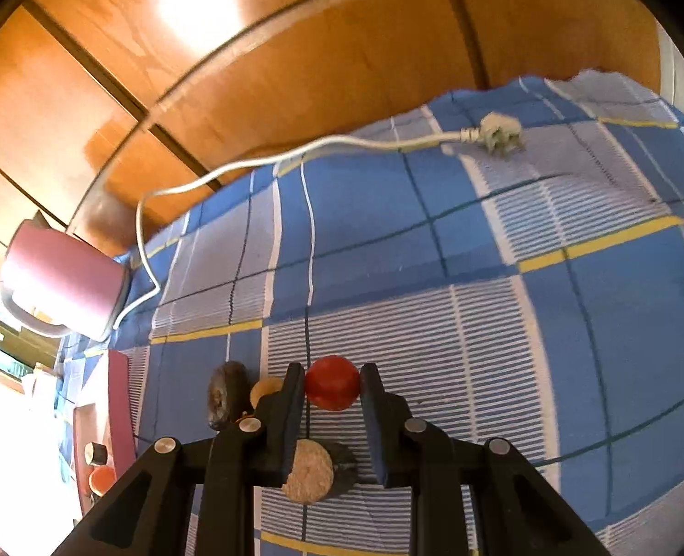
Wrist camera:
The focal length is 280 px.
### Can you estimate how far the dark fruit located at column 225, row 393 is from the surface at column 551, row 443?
18.5 centimetres

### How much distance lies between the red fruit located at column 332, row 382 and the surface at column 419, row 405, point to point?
5.8 centimetres

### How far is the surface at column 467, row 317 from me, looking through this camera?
14.3 centimetres

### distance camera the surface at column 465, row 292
15.1 centimetres

